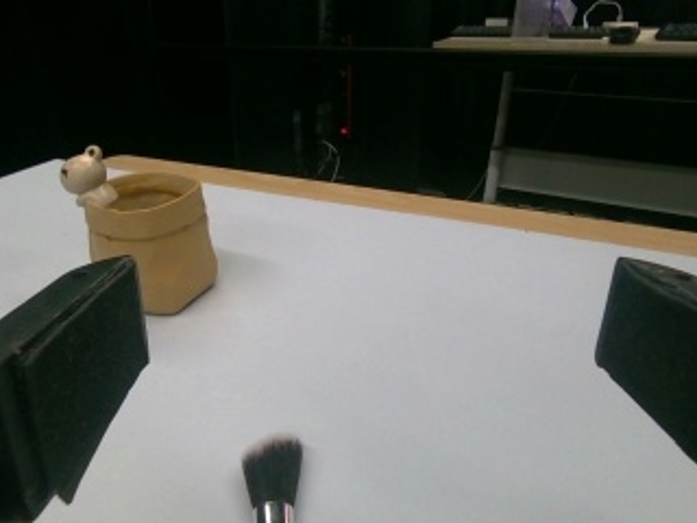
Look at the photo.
Q1. I want to know how far the pot at column 153, row 247 is from the camera. Use centimetres.
A1. approximately 28.7 centimetres

Q2. The bristles at column 273, row 469 — depth? Use centimetres.
A2. approximately 20.3 centimetres

Q3. Depth estimate for pixel column 565, row 188, please. Use centimetres.
A3. approximately 159.7 centimetres

Q4. Taking depth into account, what's the distance between pixel column 576, row 190 and the bristles at column 273, row 469? Use centimetres.
A4. approximately 162.1 centimetres

Q5. Need depth of pixel column 576, row 190 from the camera. Use centimetres.
A5. approximately 158.5 centimetres

Q6. Pixel column 247, row 303 vs pixel column 51, row 358: is the first one nearer the camera? Answer yes or no.
A6. no

Q7. Estimate depth: pixel column 695, row 500. Use centimetres.
A7. approximately 19.5 centimetres

